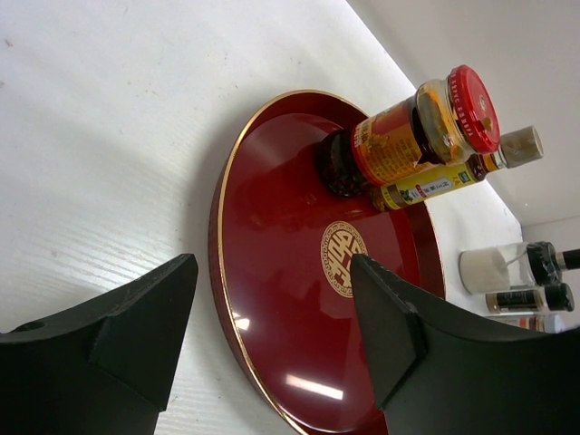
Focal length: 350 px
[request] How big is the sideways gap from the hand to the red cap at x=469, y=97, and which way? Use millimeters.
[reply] right by 126mm
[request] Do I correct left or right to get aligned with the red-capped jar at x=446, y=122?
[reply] right
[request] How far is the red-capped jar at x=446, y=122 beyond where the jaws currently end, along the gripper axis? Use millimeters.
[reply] ~121mm
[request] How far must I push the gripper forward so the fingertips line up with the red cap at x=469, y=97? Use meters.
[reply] ~0.126m
